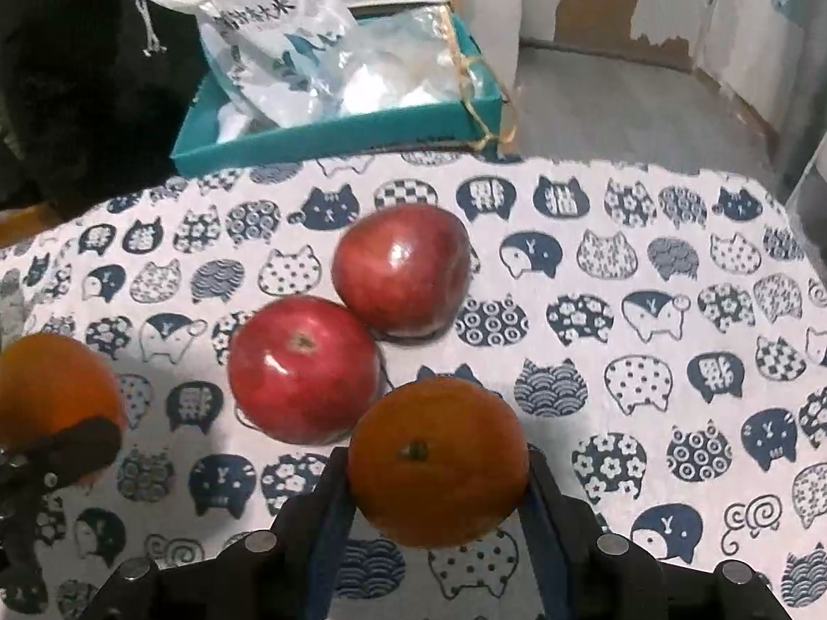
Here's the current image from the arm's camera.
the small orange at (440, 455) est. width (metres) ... 0.04
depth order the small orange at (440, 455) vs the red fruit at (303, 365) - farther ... red fruit
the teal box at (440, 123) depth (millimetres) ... 384
